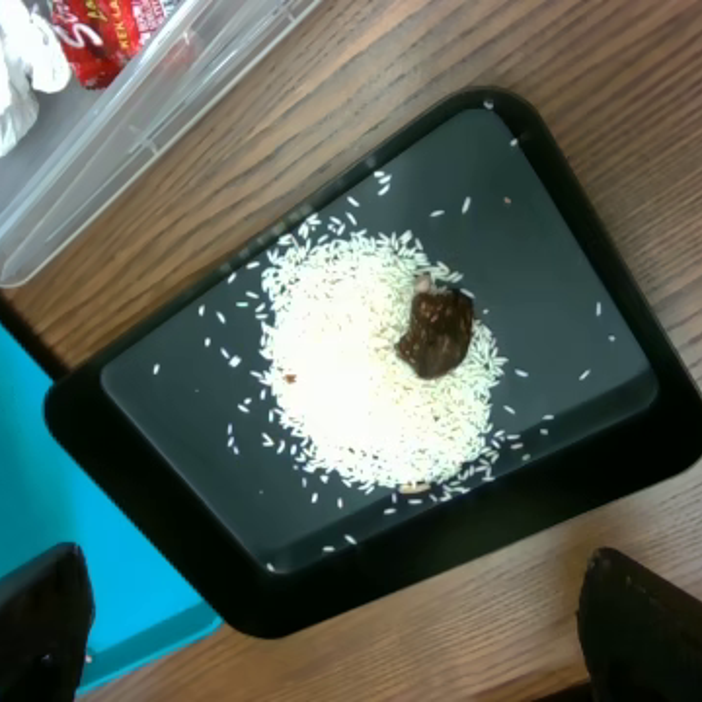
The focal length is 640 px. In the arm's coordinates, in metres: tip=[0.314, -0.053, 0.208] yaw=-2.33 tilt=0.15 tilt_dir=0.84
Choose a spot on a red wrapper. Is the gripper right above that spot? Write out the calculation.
Red wrapper: pixel (106, 28)
Spot straight below the gripper: (404, 230)
Error right in the image ≈ -0.122 m
Error up in the image ≈ 0.081 m
Image right, in the arm's axes = (cos(yaw), sin(yaw)) = (cos(-2.33), sin(-2.33)) = (-0.688, -0.725)
Image up, in the arm's axes = (-sin(yaw), cos(yaw)) = (0.725, -0.688)
Move = error right × image right + error up × image up = -0.122 × (-0.688, -0.725) + 0.081 × (0.725, -0.688) = (0.143, 0.033) m
New position = tip + move = (0.314, -0.053) + (0.143, 0.033) = (0.457, -0.020) m
Length of the move = √(0.143² + 0.033²) = 0.147 m
Lined up (within 0.02 m)? 0.147 ≥ 0.02, so no
